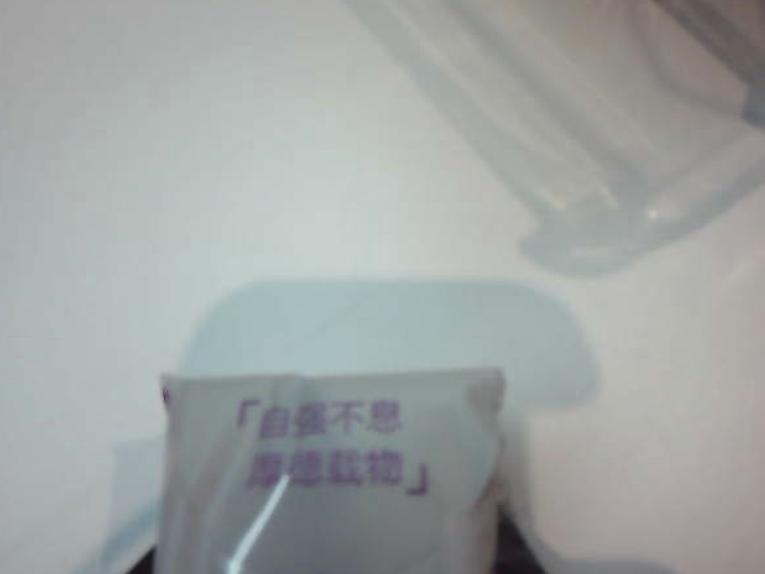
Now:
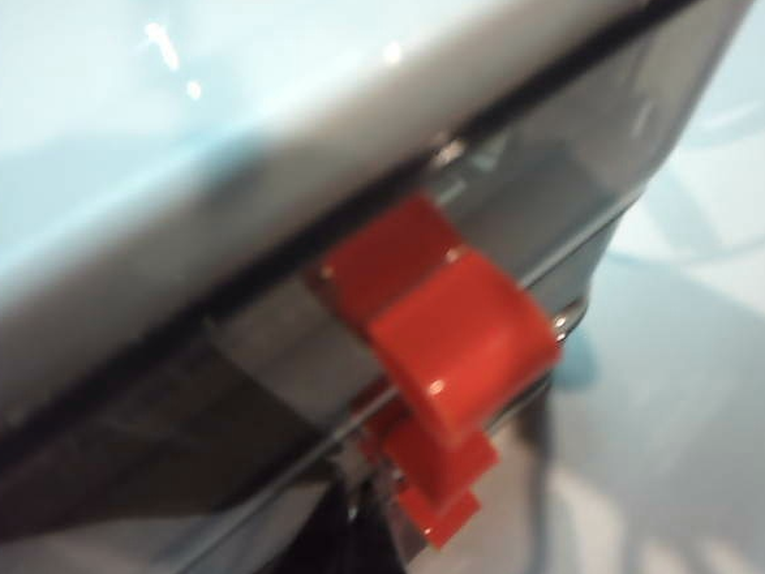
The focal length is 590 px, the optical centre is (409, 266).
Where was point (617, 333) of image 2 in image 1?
out of view
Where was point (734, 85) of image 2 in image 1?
out of view
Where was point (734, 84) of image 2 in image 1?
out of view
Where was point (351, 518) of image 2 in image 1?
on the gripper
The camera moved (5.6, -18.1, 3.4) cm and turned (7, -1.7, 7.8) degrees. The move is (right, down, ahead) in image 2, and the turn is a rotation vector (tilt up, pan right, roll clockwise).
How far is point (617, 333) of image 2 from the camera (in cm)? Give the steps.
In image 1: out of view, so can't triangulate
Estimated depth ~ 20.3 cm
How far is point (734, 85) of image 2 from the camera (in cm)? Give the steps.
In image 1: out of view, so can't triangulate
Estimated depth ~ 26.4 cm
